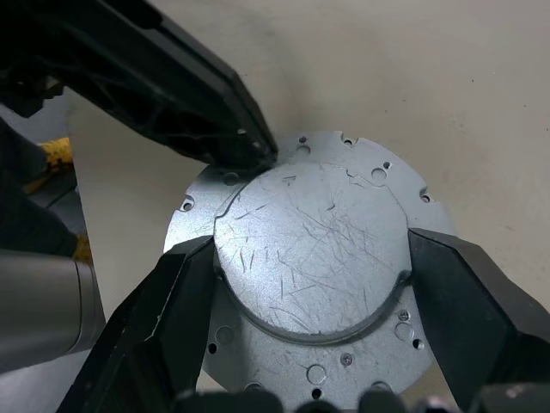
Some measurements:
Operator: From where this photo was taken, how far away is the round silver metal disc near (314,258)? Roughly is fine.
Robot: 10 cm
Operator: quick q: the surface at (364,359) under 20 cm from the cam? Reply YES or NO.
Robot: YES
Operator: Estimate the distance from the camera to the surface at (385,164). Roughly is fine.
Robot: 11 cm
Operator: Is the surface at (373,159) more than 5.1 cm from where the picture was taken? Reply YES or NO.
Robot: YES
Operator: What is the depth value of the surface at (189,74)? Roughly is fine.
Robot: 8 cm
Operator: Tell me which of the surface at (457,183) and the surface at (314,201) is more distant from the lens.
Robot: The surface at (457,183)
